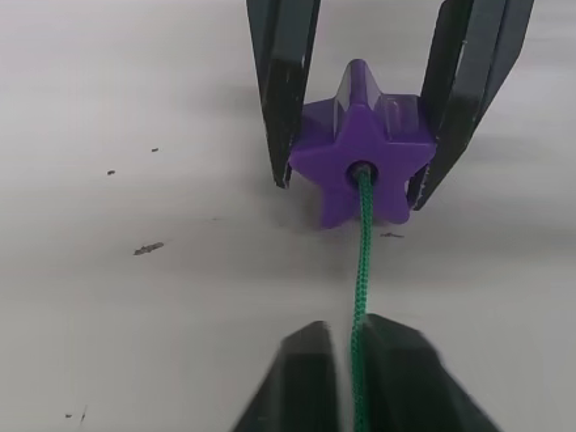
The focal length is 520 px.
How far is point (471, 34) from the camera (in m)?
0.11
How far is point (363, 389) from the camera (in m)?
0.08
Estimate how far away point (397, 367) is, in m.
0.08
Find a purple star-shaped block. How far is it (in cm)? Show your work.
Pixel: (376, 128)
Edge pixels: (303, 127), (415, 172)
Apparent size = √((415 − 303)² + (172 − 127)²) = 121 px
Real size ≈ 2.7 cm
Distance = focal length × real size ÷ apparent size = 520 × 2.7 ÷ 121 = 11.6 cm
